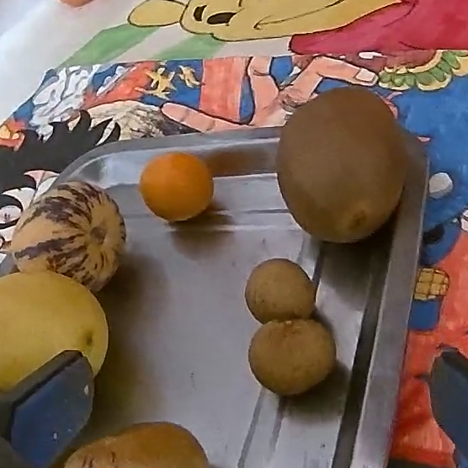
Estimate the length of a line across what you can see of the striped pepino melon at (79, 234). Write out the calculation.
Physical size ≈ 4.8 cm
Edge pixels: (22, 217), (123, 248)
Size in pixels = √((123 − 22)² + (248 − 217)²) = 106 px
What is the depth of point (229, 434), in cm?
21.7
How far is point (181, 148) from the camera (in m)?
0.329
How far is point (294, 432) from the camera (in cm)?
21.0
